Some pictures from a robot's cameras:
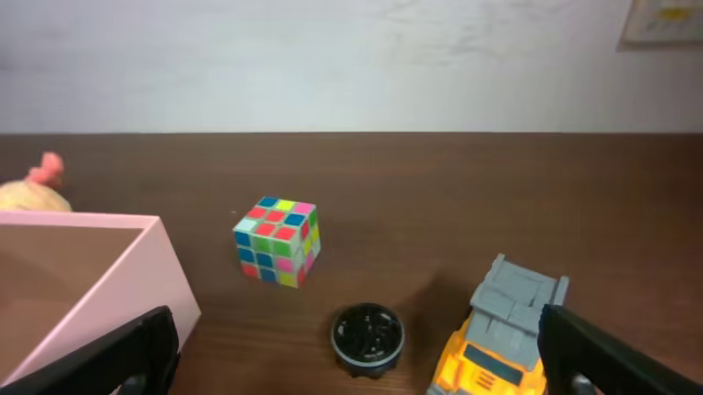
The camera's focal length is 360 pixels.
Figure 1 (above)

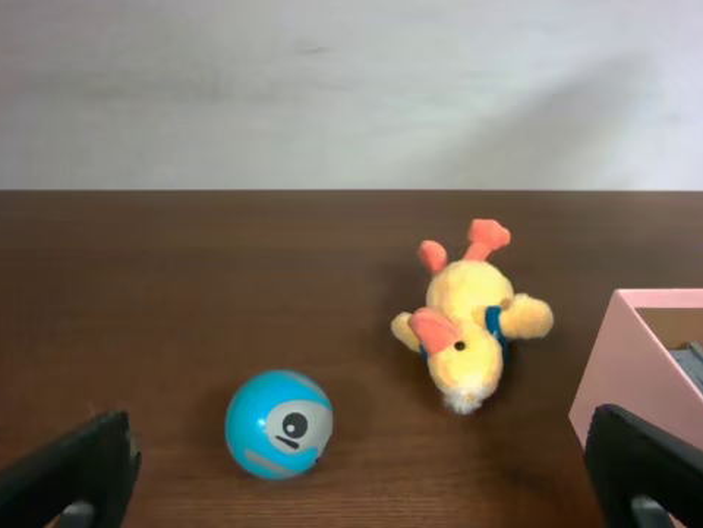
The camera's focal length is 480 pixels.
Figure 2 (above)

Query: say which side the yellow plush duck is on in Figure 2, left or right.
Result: Right.
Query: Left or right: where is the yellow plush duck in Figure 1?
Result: Left.
